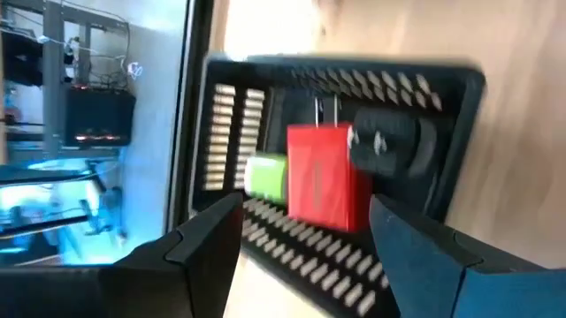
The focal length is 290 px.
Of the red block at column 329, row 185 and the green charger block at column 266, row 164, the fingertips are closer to the red block.
